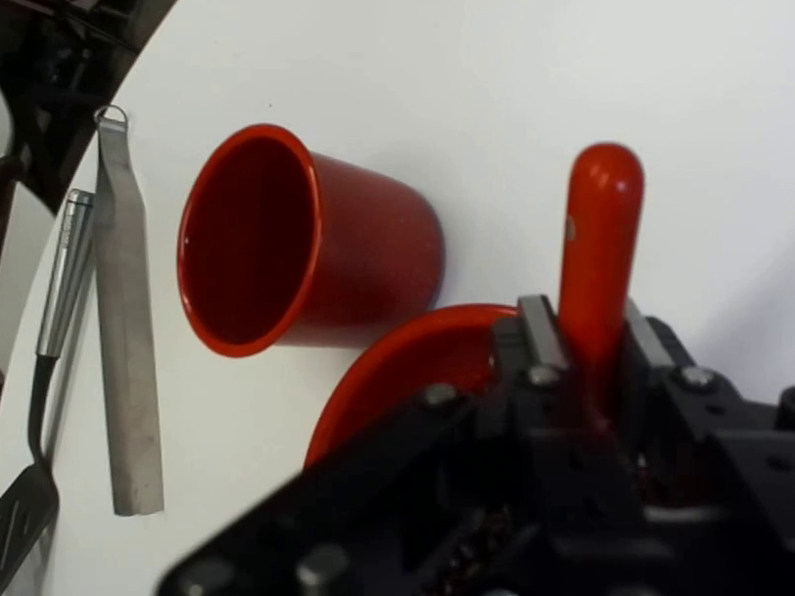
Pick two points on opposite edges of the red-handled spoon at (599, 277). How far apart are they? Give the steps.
Physical size ≈ 1.3 cm
Endpoints: (561, 274), (629, 281)
Size in pixels = √((629 - 561)² + (281 - 274)²) = 68 px
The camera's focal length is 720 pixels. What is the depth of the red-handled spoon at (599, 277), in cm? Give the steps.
Distance = focal length × physical size / size in pixels = 720 × 1.3 / 68 = 13.8 cm
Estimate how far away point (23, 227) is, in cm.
149.3
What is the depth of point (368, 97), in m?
0.36
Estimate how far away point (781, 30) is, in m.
0.24
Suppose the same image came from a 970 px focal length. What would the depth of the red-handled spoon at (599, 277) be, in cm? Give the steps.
Distance = focal length × physical size / size in pixels = 970 × 1.3 / 68 = 18.5 cm
